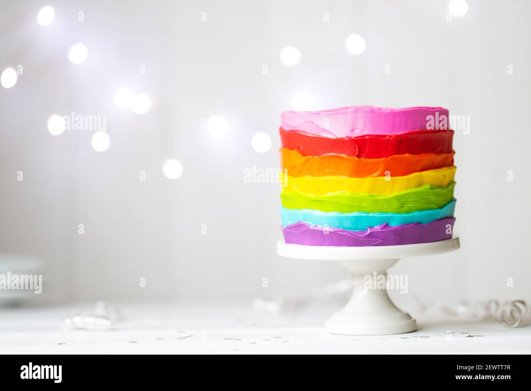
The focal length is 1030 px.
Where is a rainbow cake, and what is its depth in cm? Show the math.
Position in the image: (367, 176)
Edges: (281, 180), (455, 171)
Apparent size = √((455 − 281)² + (180 − 171)²) = 174 px
True size ≈ 20.1 cm
Distance = focal length × true size ÷ apparent size = 1030 × 20.1 ÷ 174 = 119.0 cm
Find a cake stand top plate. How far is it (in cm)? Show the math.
Position in the image: (366, 251)
Edges: (276, 252), (458, 248)
Apparent size = √((458 − 276)² + (252 − 248)²) = 182 px
True size ≈ 20.9 cm
Distance = focal length × true size ÷ apparent size = 1030 × 20.9 ÷ 182 = 118.3 cm
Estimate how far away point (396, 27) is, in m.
1.632
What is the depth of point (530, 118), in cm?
160.4
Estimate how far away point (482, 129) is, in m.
1.619
